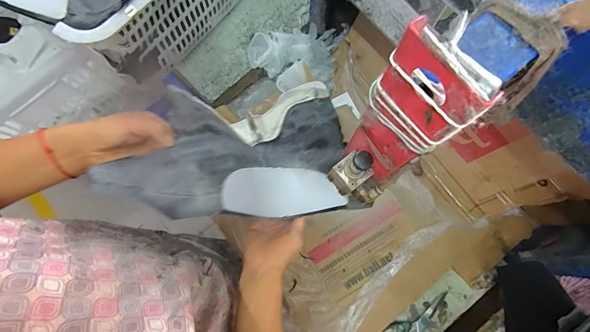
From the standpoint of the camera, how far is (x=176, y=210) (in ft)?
1.019

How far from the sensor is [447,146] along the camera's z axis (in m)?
0.617

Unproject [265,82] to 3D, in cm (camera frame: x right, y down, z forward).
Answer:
(-6.7, -19.1, 71.1)

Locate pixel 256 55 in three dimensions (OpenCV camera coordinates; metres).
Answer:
(-0.082, -0.236, 0.665)

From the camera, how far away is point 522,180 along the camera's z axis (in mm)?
545

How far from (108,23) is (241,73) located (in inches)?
11.72

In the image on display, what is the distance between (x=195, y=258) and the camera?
0.371 meters

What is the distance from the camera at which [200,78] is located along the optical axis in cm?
66.6

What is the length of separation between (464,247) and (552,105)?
0.376m

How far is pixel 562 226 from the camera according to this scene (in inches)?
22.74

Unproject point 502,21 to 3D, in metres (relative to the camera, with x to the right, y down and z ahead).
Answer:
(0.167, -0.116, 0.249)

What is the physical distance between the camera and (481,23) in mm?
251

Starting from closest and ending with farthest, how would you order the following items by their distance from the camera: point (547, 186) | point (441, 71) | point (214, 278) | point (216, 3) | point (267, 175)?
point (441, 71) < point (214, 278) < point (267, 175) < point (547, 186) < point (216, 3)

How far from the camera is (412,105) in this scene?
0.202 meters

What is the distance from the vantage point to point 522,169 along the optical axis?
1.757 ft

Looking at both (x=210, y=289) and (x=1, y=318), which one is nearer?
(x=1, y=318)

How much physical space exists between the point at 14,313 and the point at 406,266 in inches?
23.84

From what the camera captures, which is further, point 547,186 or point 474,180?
point 474,180

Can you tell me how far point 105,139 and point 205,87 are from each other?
359mm

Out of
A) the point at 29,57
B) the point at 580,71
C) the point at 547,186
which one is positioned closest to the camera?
the point at 580,71

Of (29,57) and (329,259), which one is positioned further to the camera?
(29,57)

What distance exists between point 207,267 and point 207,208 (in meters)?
0.097

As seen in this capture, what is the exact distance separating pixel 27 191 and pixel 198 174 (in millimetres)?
184
